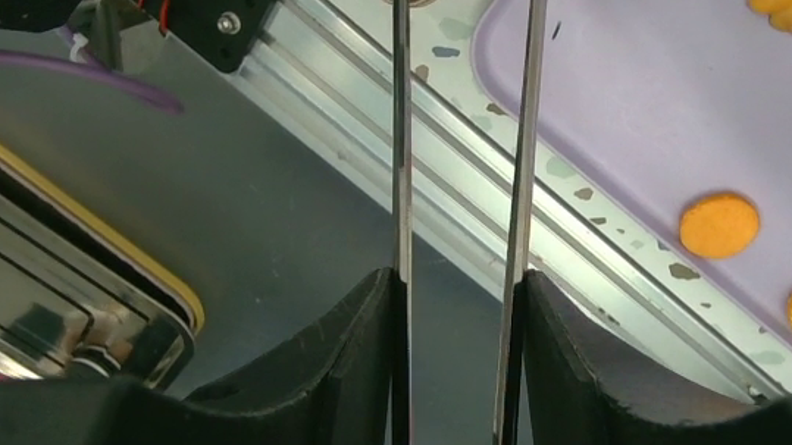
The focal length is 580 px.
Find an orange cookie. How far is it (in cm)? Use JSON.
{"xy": [722, 223], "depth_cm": 32.5}
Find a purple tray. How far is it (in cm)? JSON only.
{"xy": [679, 99], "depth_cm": 30.3}
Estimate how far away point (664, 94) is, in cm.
30.3
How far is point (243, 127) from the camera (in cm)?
39.1
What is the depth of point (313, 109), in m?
0.369
